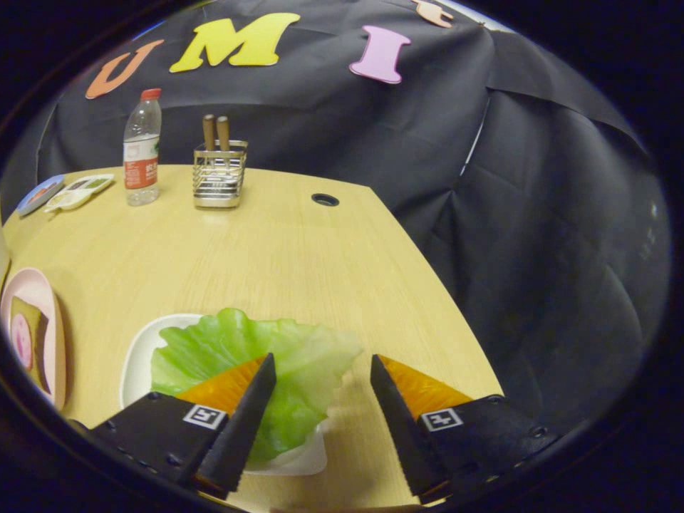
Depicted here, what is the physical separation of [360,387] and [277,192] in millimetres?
407

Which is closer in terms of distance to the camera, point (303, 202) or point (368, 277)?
point (368, 277)

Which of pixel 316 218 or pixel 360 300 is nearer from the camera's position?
pixel 360 300

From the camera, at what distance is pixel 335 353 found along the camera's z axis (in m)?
0.169

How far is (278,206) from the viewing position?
0.381 metres

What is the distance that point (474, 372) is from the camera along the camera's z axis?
191 mm

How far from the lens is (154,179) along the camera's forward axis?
10.69 inches

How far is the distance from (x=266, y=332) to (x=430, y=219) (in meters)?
0.793

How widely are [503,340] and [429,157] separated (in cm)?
72.1

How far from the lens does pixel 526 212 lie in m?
0.478

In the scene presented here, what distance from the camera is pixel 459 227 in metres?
0.715

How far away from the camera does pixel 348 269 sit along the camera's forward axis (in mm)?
287

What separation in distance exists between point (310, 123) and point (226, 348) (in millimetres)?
681

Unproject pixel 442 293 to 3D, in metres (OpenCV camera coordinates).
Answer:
(0.139, 0.059, 0.294)

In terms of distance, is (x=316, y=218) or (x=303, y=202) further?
(x=303, y=202)

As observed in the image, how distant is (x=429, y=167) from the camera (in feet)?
2.286

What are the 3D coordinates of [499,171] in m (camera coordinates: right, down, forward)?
(0.496, -0.309, 0.544)
